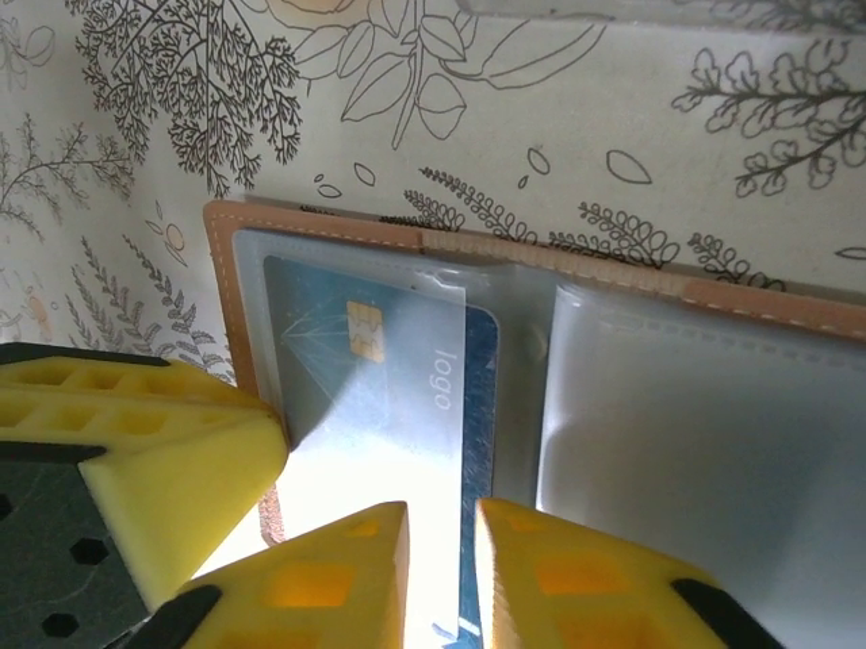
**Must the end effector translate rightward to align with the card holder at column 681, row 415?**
yes

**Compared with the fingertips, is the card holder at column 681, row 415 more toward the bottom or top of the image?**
top

